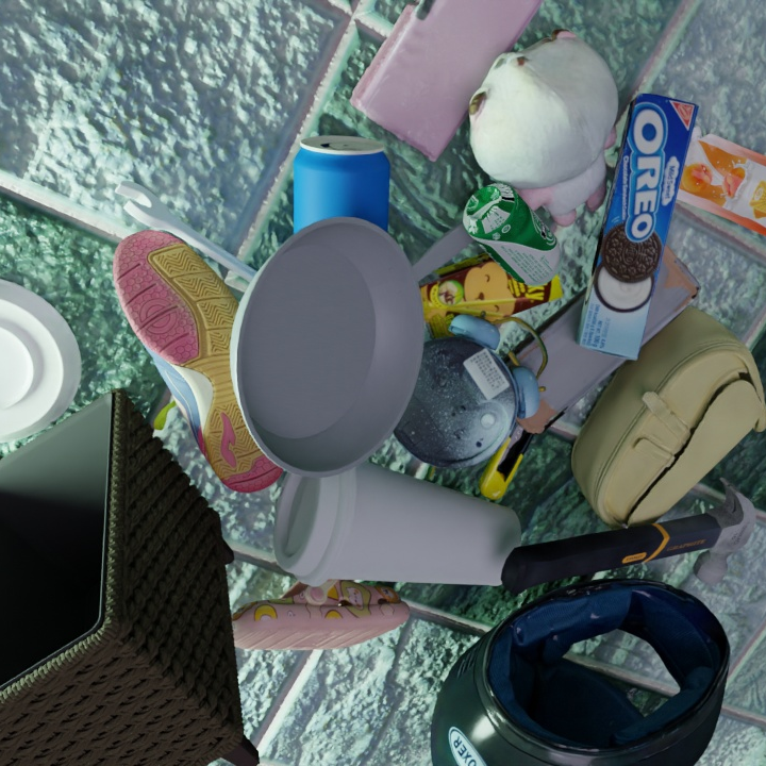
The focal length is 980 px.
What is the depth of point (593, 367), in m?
0.894
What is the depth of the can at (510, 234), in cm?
83.2
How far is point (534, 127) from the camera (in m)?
0.780
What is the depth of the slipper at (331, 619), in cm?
97.3
